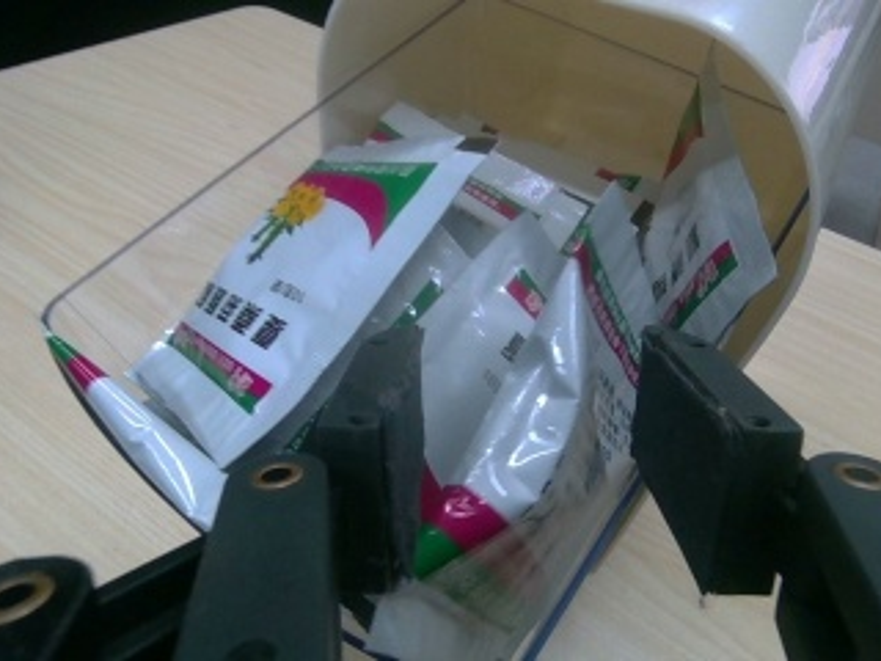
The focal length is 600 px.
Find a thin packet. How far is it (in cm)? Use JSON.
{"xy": [304, 276], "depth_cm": 12.5}
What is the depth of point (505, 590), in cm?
9.9
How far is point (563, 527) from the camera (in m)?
0.107
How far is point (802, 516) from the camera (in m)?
0.066
